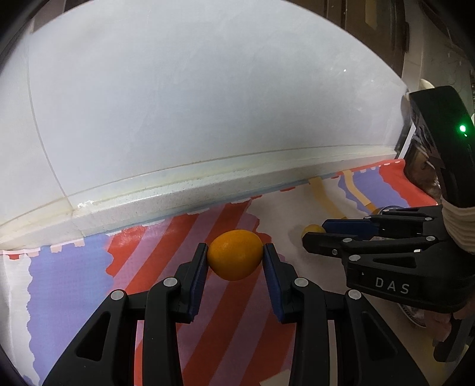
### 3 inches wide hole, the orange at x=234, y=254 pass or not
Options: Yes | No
Yes

